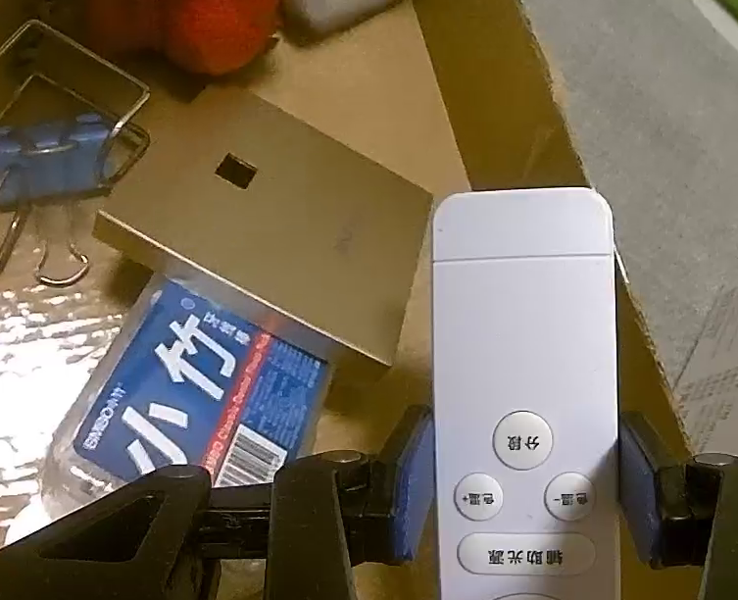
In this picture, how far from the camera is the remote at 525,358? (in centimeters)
I'd say 13.3 centimeters.
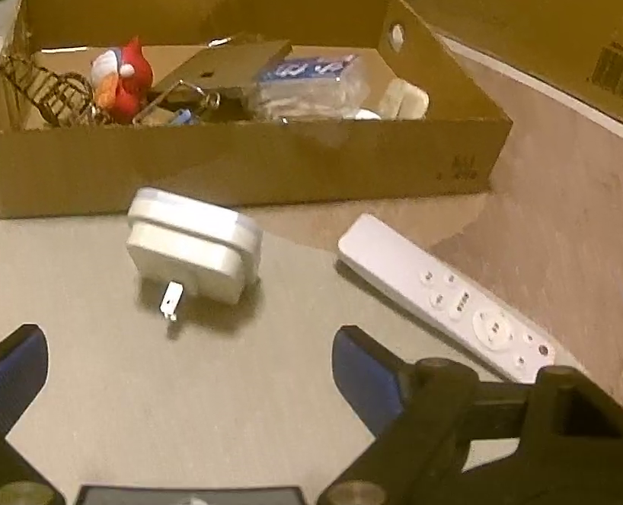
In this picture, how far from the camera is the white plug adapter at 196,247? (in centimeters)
I'd say 24.7 centimeters.
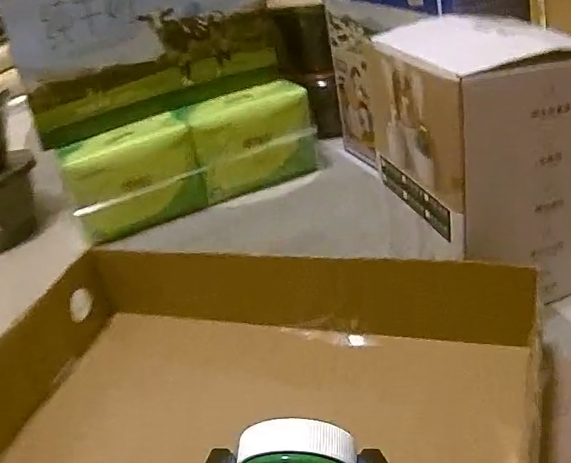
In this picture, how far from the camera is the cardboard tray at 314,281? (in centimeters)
I'd say 41.5 centimeters.
